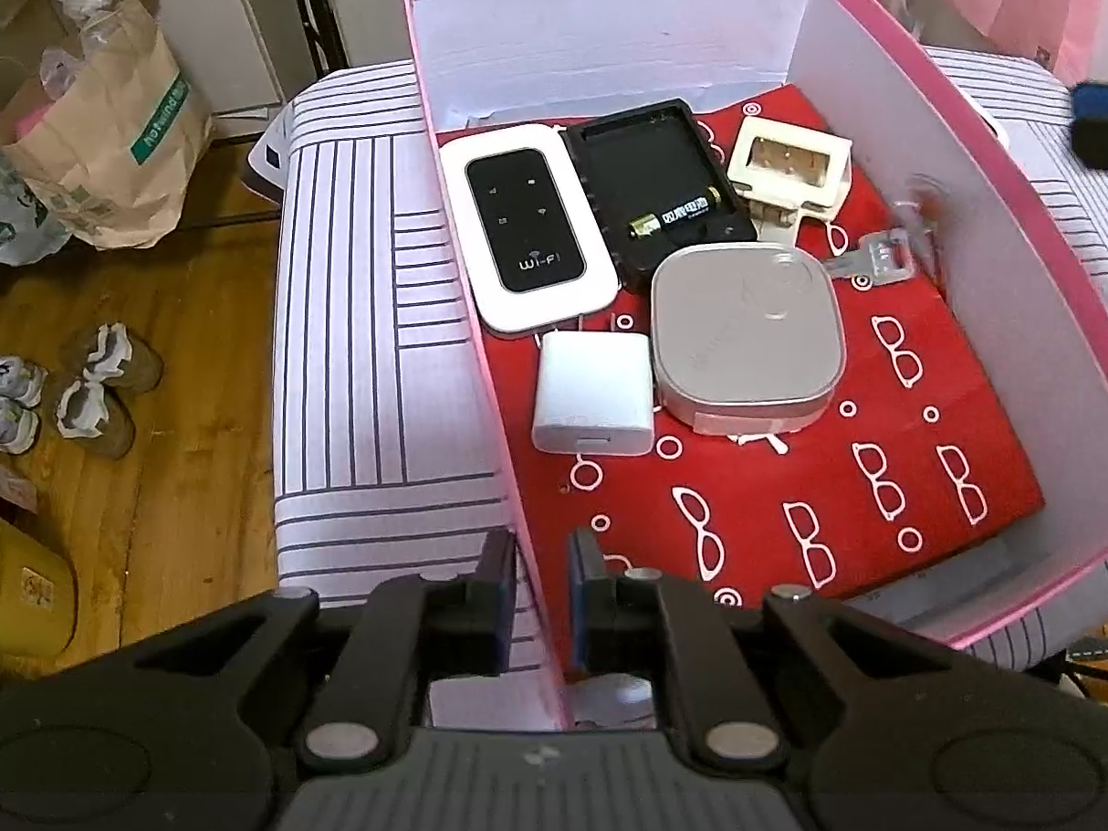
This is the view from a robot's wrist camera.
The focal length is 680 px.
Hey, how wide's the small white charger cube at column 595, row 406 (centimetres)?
4.2

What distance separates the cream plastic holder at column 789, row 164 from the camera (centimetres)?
28.3

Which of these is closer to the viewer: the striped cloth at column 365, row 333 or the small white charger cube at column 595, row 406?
small white charger cube

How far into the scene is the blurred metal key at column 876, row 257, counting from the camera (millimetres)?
271

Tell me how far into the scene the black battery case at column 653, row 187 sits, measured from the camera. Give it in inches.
11.6

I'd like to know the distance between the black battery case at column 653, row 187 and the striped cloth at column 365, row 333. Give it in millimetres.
143

